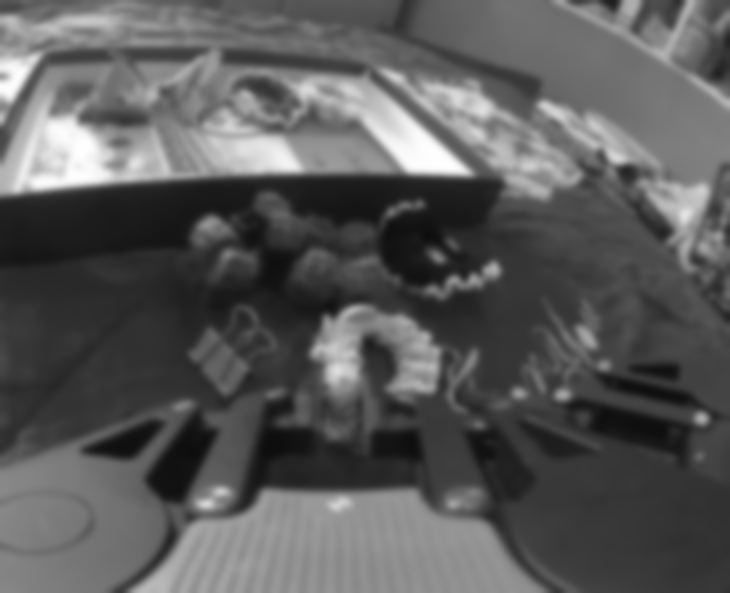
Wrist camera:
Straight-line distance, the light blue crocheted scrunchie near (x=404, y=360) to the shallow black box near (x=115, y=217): 14.2 centimetres.
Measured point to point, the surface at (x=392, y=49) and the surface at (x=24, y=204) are 63.8 centimetres apart.
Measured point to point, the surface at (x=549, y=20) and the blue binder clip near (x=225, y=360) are 128.5 centimetres apart.
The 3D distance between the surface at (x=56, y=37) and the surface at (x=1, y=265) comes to 38.8 centimetres.
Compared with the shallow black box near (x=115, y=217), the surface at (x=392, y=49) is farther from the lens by 45.5 centimetres.
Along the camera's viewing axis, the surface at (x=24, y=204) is 13.7 centimetres out.
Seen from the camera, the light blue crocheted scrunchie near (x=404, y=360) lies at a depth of 17.2 centimetres.
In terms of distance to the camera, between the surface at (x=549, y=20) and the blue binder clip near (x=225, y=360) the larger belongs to the surface at (x=549, y=20).
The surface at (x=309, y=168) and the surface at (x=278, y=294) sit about 11.7 centimetres from each other.
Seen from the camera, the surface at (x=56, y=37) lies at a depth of 33.4 centimetres.
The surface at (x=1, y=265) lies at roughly 15.0 centimetres from the camera.
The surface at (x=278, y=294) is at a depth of 19.7 centimetres.
